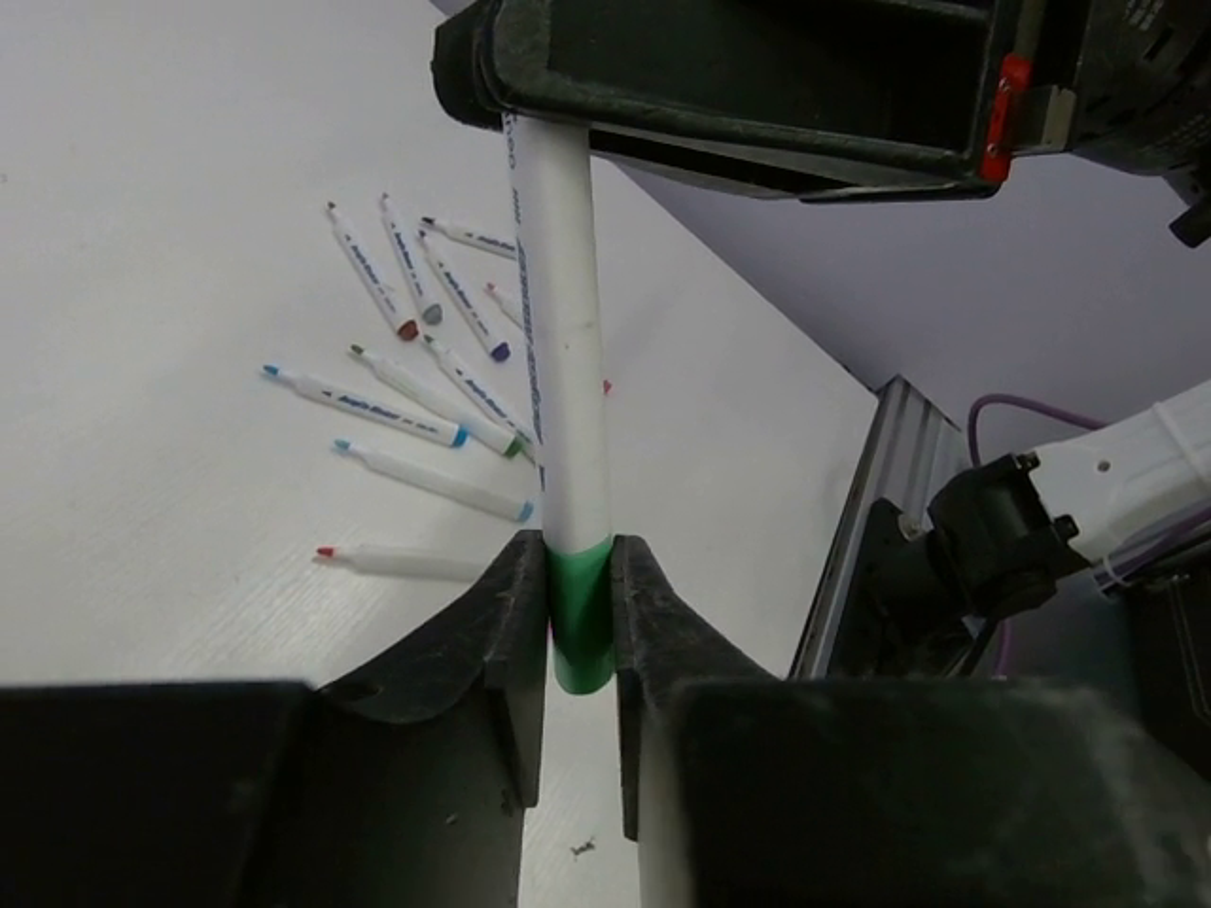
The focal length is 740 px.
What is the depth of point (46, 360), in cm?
33.1
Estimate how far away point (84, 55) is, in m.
0.44
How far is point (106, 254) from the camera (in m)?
0.38
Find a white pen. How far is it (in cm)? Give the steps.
Position in the image: (436, 430)
Edge pixels: (263, 372), (464, 439)
Size in pixels = √((464 - 263)² + (439 - 372)²) = 212 px
Actual size ≈ 11.1 cm
Distance = focal length · actual size / size in pixels = 740 · 11.1 / 212 = 38.7 cm
